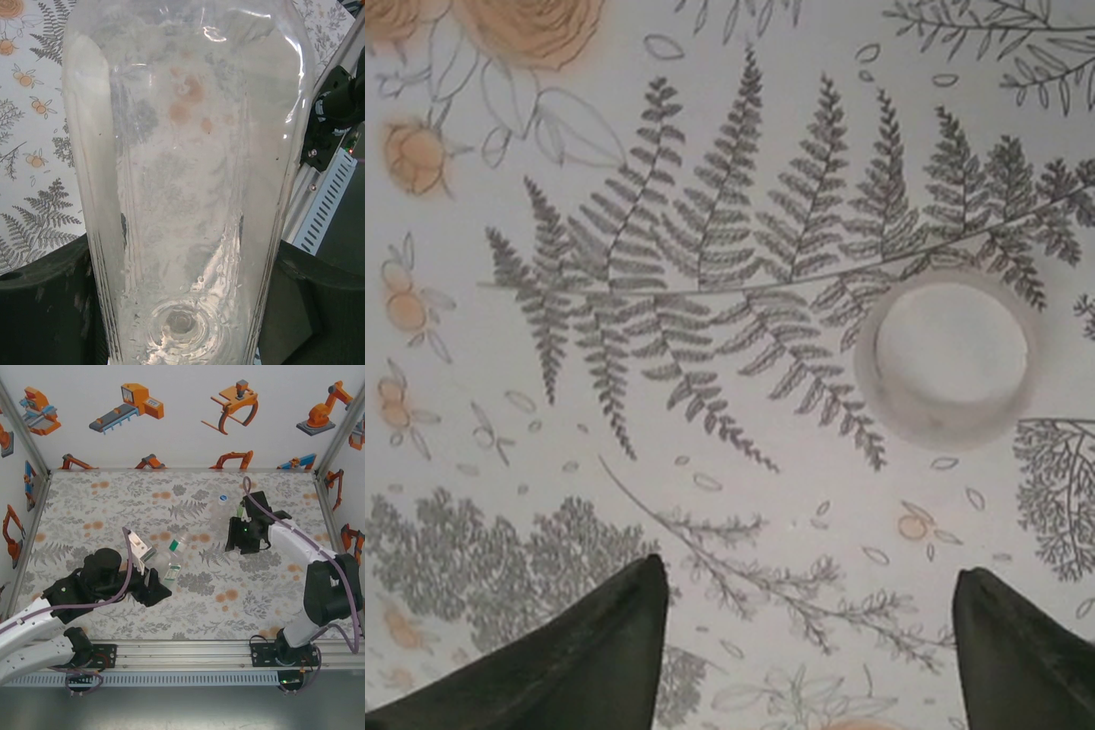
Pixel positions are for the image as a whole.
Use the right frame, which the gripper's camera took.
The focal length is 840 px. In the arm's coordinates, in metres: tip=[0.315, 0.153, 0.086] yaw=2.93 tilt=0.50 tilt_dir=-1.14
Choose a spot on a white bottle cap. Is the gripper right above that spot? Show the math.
White bottle cap: at (943, 355)
Where the gripper would land: (903, 428)
Gap right in the picture ~ 0.009 m
Gap up in the picture ~ 0.020 m
Picture right, in the arm's axes = (cos(yaw), sin(yaw)) = (cos(2.93), sin(2.93)) = (-0.978, 0.210)
Picture up, in the arm's axes = (-sin(yaw), cos(yaw)) = (-0.210, -0.978)
Move = gap right * picture right + gap up * picture up = 0.009 * (-0.978, 0.210) + 0.020 * (-0.210, -0.978) = (-0.013, -0.018) m
Target = tip + move = (0.315, 0.153) + (-0.013, -0.018) = (0.302, 0.135) m
Length of the move = sqrt((-0.013)**2 + (-0.018)**2) = 0.022 m
Lined up (within 0.02 m)? 0.022 >= 0.02, so no
